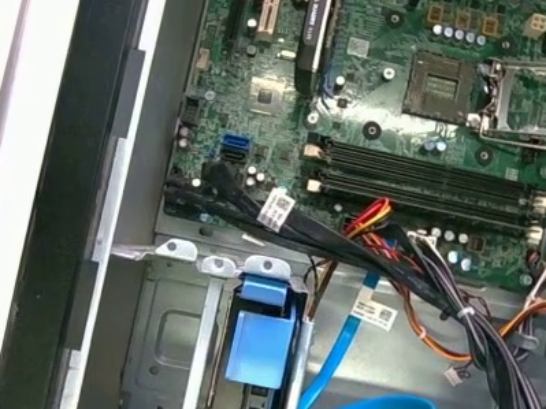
**quick check: the caddy near (259, 349) or the spot at pixel (181, 211) closer to cam?
a: the caddy near (259, 349) b: the spot at pixel (181, 211)**
a

**Say whether the spot at pixel (408, 170) is located less than 6 inches from the camera that shot this.
a: Yes b: No**
b

**In this image, is the spot at pixel (8, 193) over 24 inches away from the camera?
a: Yes b: No**
b

**Give me the depth of the spot at pixel (326, 92).
a: 13.6 inches b: 20.3 inches c: 30.4 inches**
a

**Depth check: which is nearer the camera, the spot at pixel (449, 328) or the spot at pixel (112, 229)?
a: the spot at pixel (449, 328) b: the spot at pixel (112, 229)**
b

**Distance between the spot at pixel (326, 92) and the caddy near (259, 349) please
a: 3.9 inches b: 1.9 inches c: 7.6 inches**
c

